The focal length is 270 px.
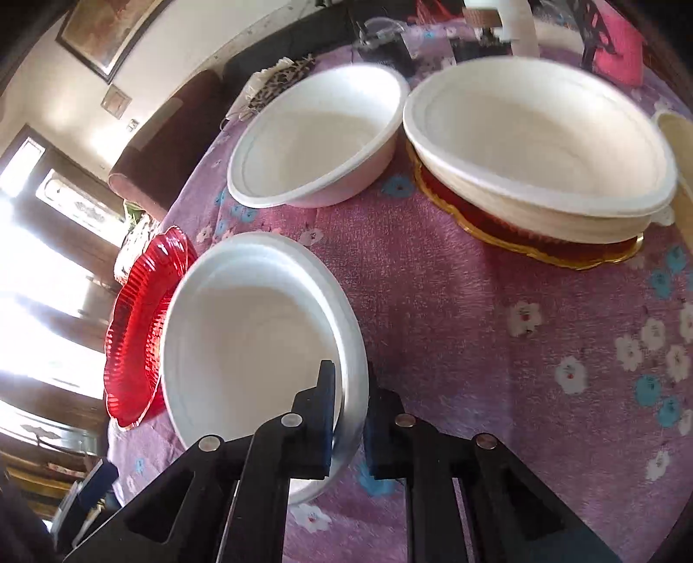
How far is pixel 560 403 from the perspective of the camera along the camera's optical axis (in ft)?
0.273

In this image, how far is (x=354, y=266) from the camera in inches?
6.30

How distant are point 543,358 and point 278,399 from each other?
0.471 feet

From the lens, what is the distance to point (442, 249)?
13.7 centimetres

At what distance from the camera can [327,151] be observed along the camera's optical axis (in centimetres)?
21.0

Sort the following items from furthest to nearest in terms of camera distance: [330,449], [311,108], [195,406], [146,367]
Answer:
[146,367], [311,108], [195,406], [330,449]

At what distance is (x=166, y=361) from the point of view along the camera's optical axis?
0.451 ft

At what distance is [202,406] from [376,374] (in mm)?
108

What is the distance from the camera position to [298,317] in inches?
5.94

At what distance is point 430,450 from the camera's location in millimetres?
63

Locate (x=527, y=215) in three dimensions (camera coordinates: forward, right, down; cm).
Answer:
(8.7, 7.7, -3.5)

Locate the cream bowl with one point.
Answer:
(680, 143)

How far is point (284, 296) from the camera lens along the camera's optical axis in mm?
147

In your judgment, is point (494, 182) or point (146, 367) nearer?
point (494, 182)

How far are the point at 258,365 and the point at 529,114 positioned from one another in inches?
9.91

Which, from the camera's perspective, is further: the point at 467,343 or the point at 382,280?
the point at 382,280

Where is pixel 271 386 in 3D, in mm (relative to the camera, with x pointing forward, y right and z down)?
(149, -42, 52)

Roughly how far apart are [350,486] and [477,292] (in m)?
0.118
